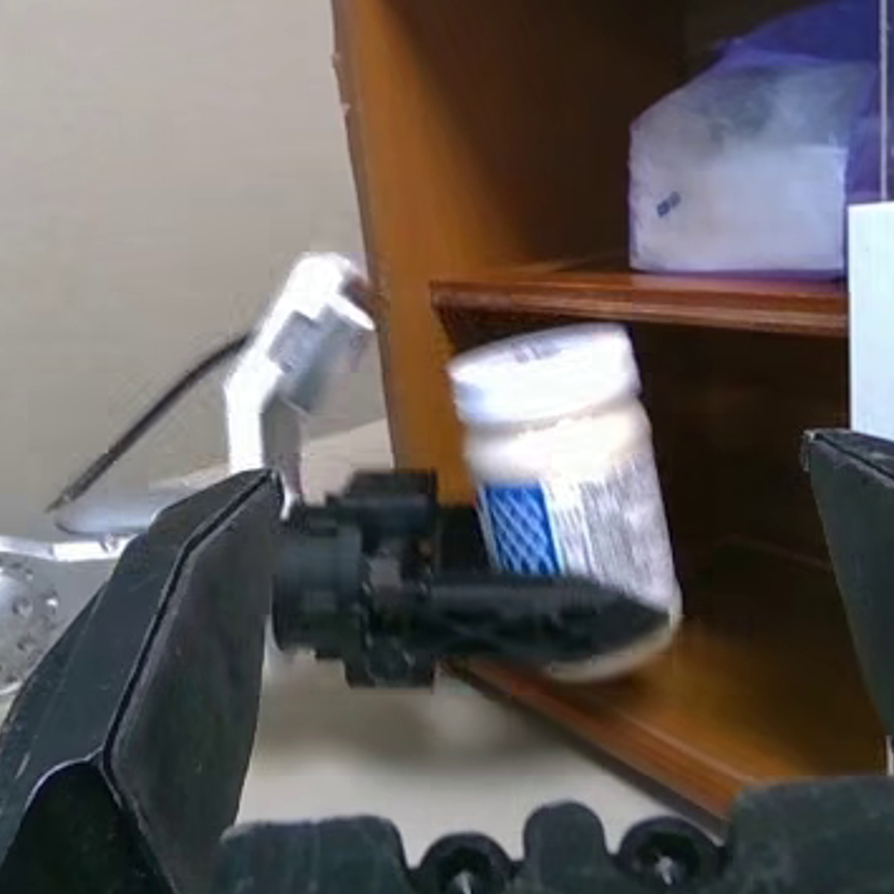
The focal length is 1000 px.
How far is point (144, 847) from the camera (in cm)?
7.0
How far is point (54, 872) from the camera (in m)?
0.065
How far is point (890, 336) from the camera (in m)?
0.199
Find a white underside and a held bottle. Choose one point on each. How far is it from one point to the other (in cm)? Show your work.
White underside: at (756, 134), depth ≈ 26.3 cm
Held bottle: at (560, 479), depth ≈ 27.5 cm
Difference across the image ≈ 10.5 cm
Depth difference = 27.5 − 26.3 = 1.2 cm
Straight-line distance = √(difference across the image² + depth difference²) = √(10.5² + 1.2²) = 10.6 cm
